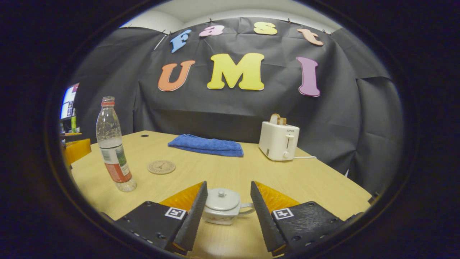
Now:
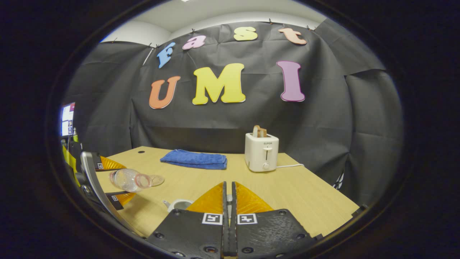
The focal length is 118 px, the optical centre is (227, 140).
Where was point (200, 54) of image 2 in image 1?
[218, 41]
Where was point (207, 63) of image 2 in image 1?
[226, 50]
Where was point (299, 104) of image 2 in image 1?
[314, 100]
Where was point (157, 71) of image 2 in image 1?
[169, 55]
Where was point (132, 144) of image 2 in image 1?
[134, 128]
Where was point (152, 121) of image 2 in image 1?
[160, 105]
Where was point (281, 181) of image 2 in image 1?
[301, 170]
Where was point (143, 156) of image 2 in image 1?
[147, 140]
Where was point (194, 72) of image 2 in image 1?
[212, 57]
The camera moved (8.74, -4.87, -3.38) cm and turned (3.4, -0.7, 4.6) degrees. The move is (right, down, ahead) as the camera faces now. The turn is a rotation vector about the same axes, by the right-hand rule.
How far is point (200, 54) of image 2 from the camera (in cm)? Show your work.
In image 1: (218, 41)
Lens distortion: too large to triangulate
Depth ≈ 70.0 cm
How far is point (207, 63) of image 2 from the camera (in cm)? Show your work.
In image 1: (226, 50)
Lens distortion: too large to triangulate
Depth ≈ 69.5 cm
